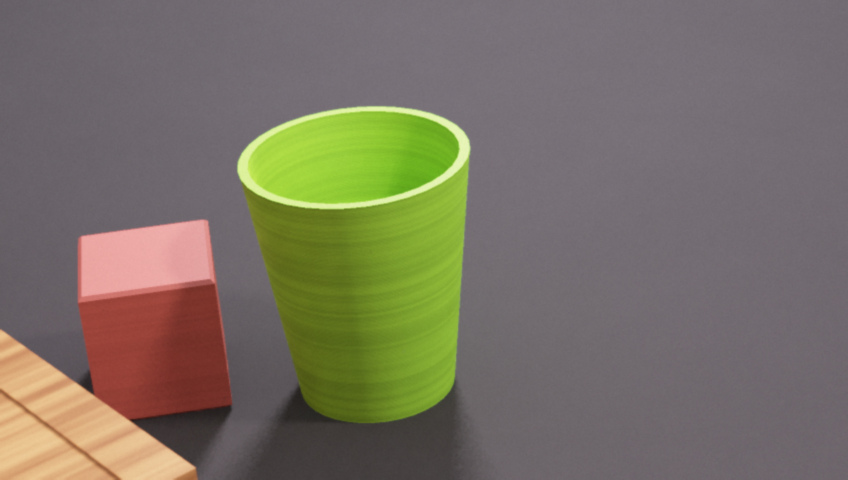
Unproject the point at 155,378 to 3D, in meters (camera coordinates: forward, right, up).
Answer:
(0.680, -0.086, -0.044)

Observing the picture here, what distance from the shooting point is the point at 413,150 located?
686 millimetres

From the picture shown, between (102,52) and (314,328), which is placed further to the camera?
(102,52)

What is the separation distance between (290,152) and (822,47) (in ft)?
1.027

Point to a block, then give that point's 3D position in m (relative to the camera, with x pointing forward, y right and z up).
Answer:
[153,320], at (0.670, -0.085, -0.025)

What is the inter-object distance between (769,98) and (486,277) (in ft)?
0.586

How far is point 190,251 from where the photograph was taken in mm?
685

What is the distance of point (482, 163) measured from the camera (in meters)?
0.834

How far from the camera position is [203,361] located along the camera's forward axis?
26.75 inches

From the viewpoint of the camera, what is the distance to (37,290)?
0.771 metres

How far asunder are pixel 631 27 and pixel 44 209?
278 mm

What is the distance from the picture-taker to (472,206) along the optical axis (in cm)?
80.2

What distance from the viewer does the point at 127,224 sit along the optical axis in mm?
812

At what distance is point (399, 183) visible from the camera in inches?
27.27

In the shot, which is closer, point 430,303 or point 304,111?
point 430,303

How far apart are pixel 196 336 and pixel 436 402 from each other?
0.260ft

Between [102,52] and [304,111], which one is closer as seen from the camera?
[304,111]

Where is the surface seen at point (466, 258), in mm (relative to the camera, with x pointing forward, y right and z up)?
(766, 15, -7)
